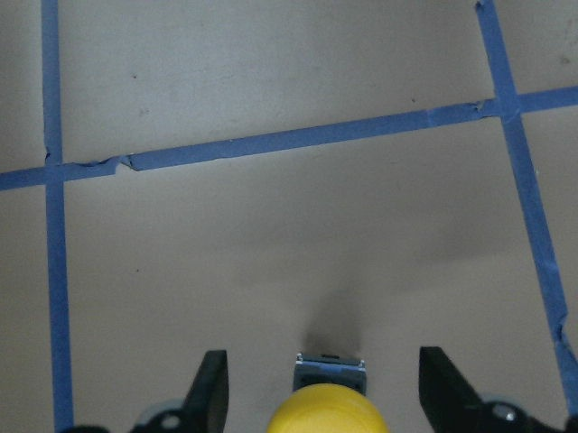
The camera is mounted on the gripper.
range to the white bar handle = No white bar handle in view
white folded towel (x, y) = Not in view
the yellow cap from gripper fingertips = 3 cm
